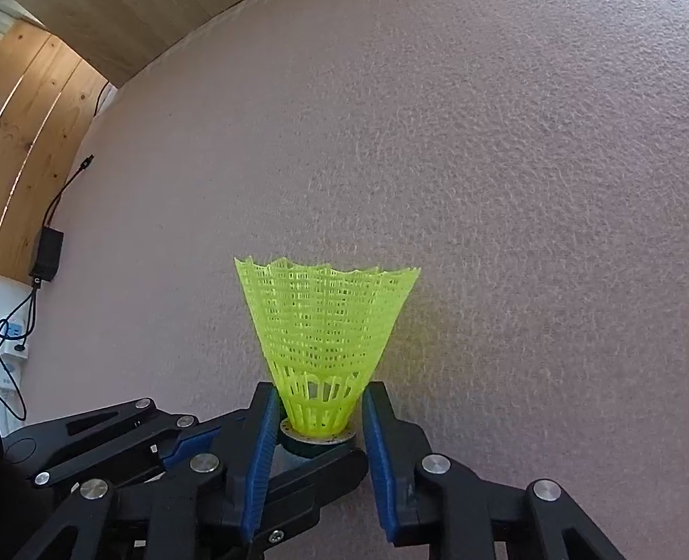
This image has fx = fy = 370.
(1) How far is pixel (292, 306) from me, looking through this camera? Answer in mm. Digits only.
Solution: 109
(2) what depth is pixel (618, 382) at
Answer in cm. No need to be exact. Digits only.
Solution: 9
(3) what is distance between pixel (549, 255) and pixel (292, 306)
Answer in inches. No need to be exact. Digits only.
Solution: 3
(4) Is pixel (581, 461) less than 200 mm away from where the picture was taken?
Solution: yes
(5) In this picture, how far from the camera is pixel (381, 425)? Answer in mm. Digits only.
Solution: 94
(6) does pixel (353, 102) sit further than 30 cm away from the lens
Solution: no
